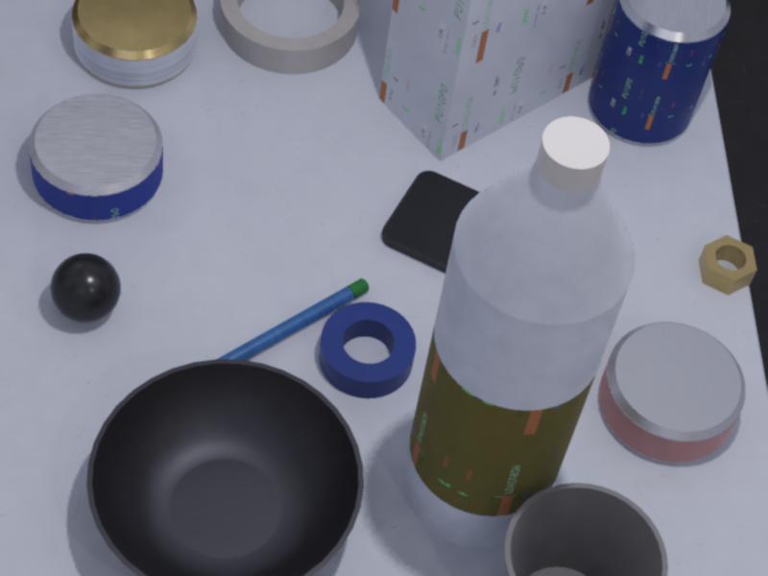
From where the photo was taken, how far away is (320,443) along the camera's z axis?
95.2 centimetres

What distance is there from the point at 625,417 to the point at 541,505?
0.110 m

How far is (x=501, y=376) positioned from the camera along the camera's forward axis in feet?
2.632

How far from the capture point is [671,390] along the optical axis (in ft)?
3.225

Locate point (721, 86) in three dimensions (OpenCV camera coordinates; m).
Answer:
(0.511, -0.305, 2.482)

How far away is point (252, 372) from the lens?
37.69 inches

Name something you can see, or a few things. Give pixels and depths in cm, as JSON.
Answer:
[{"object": "can", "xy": [134, 38], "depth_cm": 110.5}]

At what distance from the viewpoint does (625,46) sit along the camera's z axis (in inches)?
42.45

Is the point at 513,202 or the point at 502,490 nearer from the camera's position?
the point at 513,202

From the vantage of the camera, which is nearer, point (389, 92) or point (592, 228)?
point (592, 228)

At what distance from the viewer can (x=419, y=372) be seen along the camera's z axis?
1.015 meters

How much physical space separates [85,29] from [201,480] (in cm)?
33.8

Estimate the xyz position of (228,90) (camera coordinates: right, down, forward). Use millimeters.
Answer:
(-107, -136, 1133)

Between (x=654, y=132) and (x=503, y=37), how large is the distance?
144 millimetres

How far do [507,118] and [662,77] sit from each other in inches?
4.48

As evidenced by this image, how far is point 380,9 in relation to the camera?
1192 millimetres

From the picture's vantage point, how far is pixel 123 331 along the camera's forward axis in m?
1.011

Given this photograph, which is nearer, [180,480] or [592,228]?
[592,228]
